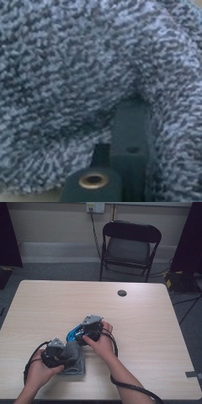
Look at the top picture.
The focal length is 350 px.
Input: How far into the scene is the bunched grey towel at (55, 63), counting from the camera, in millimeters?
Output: 86 millimeters
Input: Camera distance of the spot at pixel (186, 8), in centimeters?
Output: 10.0 centimeters
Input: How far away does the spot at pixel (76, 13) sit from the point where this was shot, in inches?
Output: 3.3 inches
